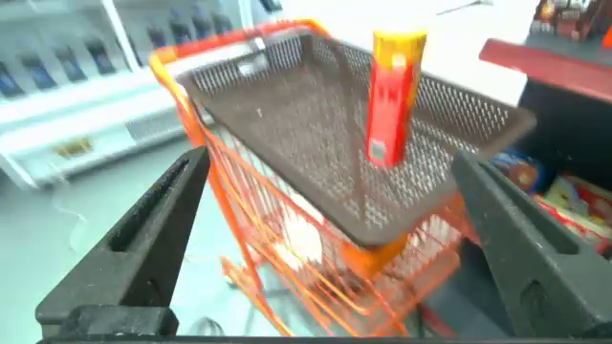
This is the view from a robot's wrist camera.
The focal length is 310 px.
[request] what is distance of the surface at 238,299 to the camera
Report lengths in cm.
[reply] 107.3 cm
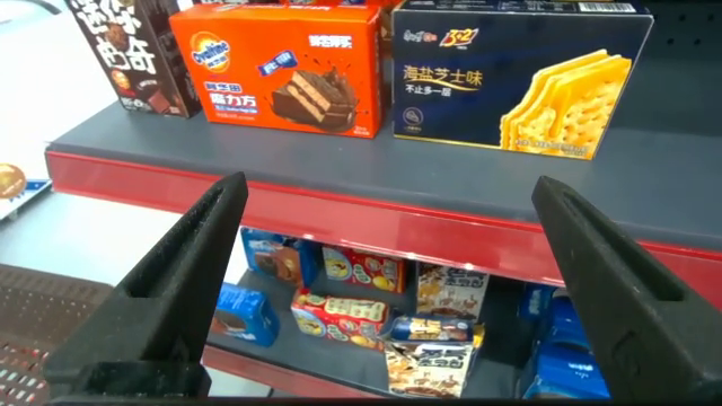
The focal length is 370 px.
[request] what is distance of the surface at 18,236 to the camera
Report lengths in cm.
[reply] 120.4 cm
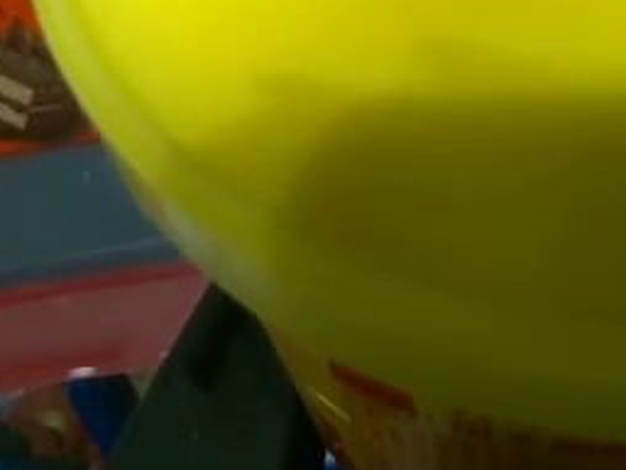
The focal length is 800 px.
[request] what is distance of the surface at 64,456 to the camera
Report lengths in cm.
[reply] 65.1 cm
